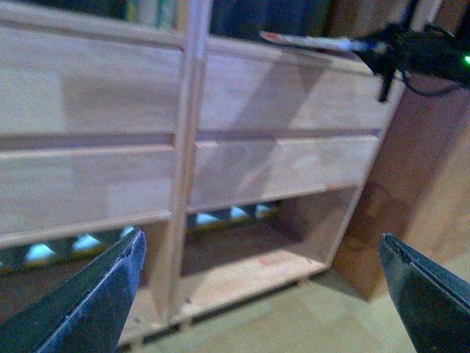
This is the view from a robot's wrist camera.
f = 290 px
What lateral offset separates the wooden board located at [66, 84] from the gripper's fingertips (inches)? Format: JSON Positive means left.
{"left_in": 9.1}
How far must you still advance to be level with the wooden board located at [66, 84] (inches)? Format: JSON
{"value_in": 12.6}
